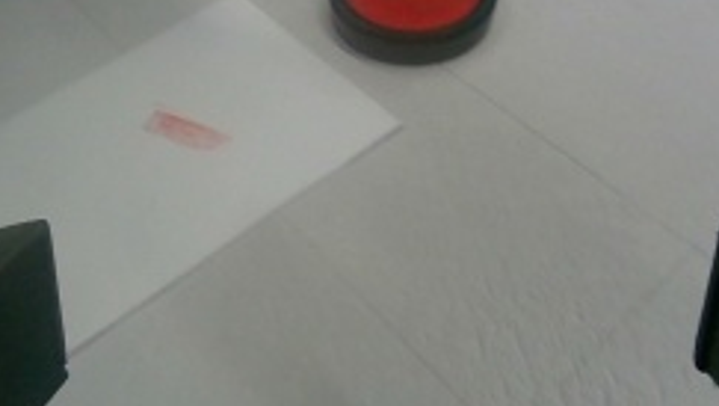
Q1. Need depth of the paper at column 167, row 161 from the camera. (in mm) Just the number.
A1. 231

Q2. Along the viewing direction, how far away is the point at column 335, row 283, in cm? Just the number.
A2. 20.4

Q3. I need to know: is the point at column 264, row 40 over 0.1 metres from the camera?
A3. Yes

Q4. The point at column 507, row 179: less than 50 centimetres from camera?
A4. Yes

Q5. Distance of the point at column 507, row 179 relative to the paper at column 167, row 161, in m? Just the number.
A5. 0.122

